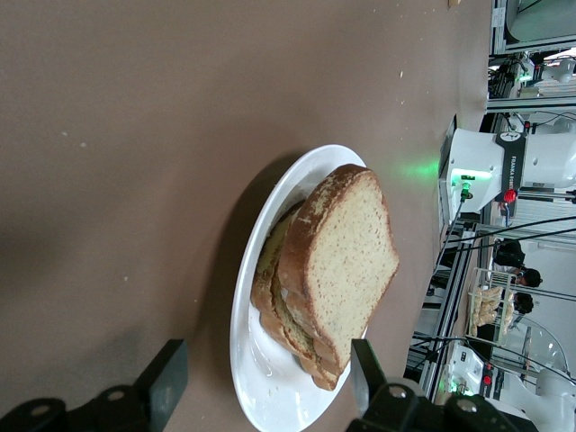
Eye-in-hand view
Any idea how far the surface at x=485, y=316 is from the surface at x=337, y=136? Answer: From the surface at x=485, y=316 to the surface at x=337, y=136 it is 1.666 m.
Say the depth of the surface at x=337, y=136. Answer: Seen from the camera, the surface at x=337, y=136 lies at a depth of 0.333 m.
Calculate the distance from the surface at x=485, y=194 to the surface at x=256, y=418. Answer: The actual distance between the surface at x=485, y=194 and the surface at x=256, y=418 is close to 0.718 m.
So how far is the surface at x=461, y=181 from the surface at x=450, y=312? Answer: A string stretched from the surface at x=461, y=181 to the surface at x=450, y=312 would measure 0.796 m.
I'd like to know how much farther the surface at x=450, y=312 is than the surface at x=256, y=418 from where the camera is. Answer: In this image, the surface at x=450, y=312 is behind the surface at x=256, y=418 by roughly 1.132 m.
checking depth order, the surface at x=508, y=28 or the surface at x=461, y=181 nearer the camera? Answer: Comparing the surface at x=508, y=28 with the surface at x=461, y=181, the nearer to the camera is the surface at x=461, y=181.
How far back from the lens is the surface at x=485, y=316? Answer: In camera coordinates, the surface at x=485, y=316 has a depth of 1.641 m.
